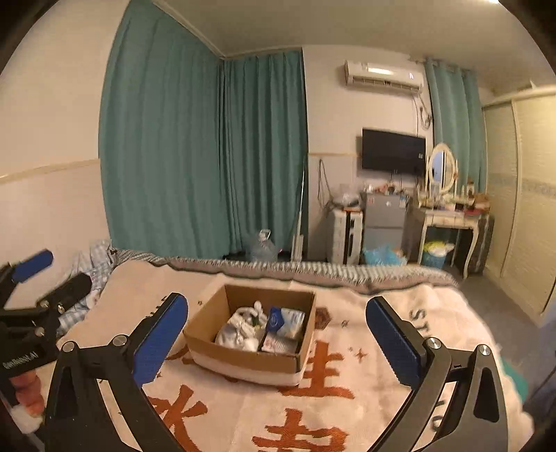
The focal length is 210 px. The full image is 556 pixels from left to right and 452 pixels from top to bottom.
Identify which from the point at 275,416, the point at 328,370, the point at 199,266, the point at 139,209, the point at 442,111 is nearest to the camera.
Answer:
the point at 275,416

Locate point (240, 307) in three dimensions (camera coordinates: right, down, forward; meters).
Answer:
(-0.087, 0.176, 0.480)

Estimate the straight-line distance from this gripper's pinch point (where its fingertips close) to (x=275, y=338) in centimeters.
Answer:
30.7

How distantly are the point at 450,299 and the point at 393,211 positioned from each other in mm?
1405

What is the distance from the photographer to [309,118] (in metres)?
2.002

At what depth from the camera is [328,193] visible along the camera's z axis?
216.7 centimetres

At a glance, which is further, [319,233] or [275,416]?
[319,233]

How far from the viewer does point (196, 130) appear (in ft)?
5.458

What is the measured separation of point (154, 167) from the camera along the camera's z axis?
1213 mm

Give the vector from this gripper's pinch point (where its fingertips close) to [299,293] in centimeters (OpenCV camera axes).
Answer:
(4.7, 9.5, 32.4)

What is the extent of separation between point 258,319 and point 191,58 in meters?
2.109

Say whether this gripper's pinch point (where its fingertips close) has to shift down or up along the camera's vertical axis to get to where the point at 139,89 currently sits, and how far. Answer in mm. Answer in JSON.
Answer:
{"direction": "up", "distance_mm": 935}

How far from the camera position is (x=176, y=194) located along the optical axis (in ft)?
4.842

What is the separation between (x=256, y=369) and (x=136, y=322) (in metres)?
0.413

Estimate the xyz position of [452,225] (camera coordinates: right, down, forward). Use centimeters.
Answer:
(167.9, -7.4, 154.5)

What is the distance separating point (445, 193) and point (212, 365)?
2512 millimetres

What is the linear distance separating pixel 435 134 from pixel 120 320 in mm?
2833

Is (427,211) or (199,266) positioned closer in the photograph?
(199,266)

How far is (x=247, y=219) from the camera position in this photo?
7.997 ft

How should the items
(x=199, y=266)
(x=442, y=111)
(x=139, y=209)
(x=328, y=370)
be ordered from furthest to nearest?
(x=442, y=111)
(x=139, y=209)
(x=199, y=266)
(x=328, y=370)

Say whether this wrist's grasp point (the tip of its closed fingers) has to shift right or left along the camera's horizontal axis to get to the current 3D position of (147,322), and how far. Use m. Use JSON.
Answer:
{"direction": "left", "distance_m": 0.056}

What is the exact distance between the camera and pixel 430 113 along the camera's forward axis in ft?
5.431

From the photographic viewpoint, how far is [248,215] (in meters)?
2.420

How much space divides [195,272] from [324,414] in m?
0.617

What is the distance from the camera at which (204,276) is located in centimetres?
69.3

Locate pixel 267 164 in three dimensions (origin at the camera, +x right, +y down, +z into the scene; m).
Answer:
(-0.115, -0.745, 2.239)

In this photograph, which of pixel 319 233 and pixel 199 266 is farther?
pixel 319 233
